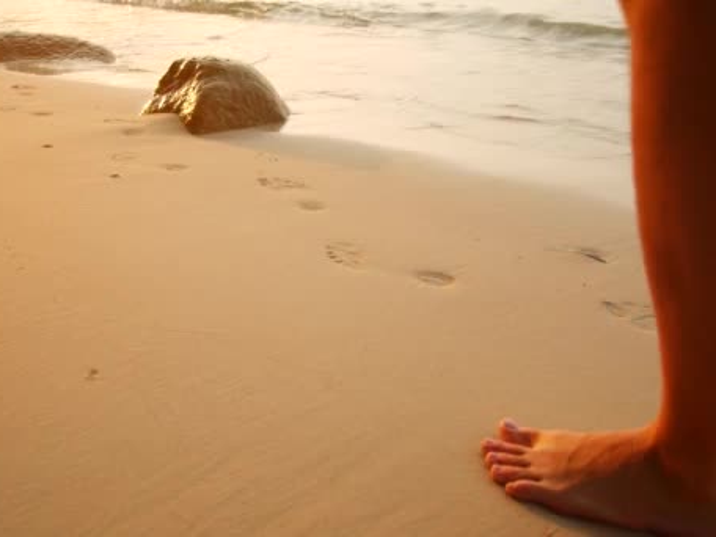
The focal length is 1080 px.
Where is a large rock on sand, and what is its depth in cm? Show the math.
Pixel: (217, 96)
Endpoints: (154, 90), (286, 105)
Span in pixels = √((286 - 154)² + (105 - 90)²) = 133 px
Real span ≈ 43.0 cm
Depth = focal length · real span / span in pixels = 1080 · 43.0 / 133 = 349.2 cm
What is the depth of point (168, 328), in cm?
207.9
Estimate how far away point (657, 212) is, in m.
1.667
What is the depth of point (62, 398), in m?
1.909
